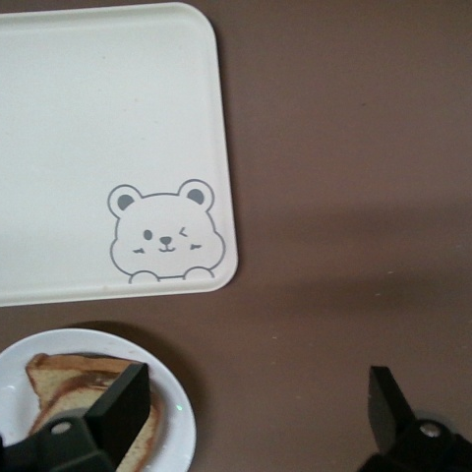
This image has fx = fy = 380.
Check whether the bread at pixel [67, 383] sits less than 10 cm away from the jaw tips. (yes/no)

no

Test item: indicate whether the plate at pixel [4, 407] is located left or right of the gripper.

left

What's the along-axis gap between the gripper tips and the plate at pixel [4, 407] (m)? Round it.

0.21 m

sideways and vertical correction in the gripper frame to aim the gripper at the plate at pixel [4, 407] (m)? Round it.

left: 0.28 m, down: 0.14 m

